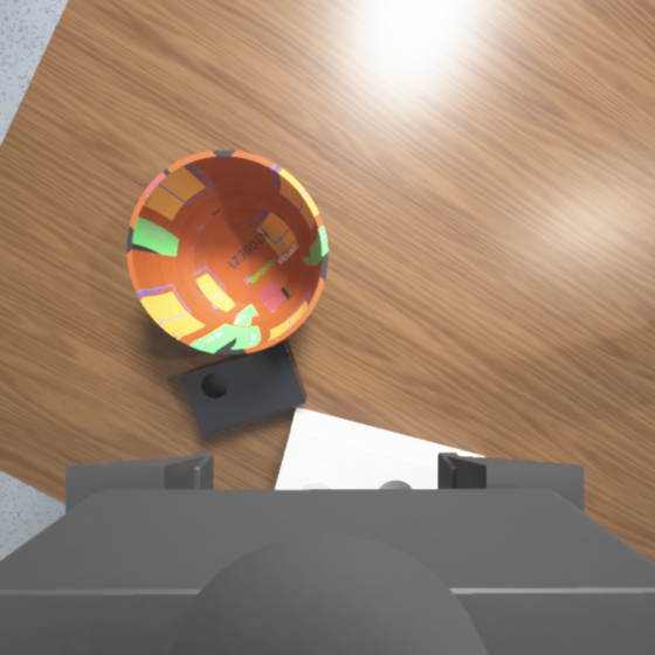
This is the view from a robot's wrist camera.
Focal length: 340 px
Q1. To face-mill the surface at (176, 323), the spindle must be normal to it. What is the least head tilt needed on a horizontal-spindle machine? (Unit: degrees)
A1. 5 deg

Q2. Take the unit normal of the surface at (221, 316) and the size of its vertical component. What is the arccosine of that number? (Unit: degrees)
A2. 54 deg

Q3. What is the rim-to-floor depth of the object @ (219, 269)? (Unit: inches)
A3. 2.4 inches

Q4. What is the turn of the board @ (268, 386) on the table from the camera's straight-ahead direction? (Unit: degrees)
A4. 75 deg

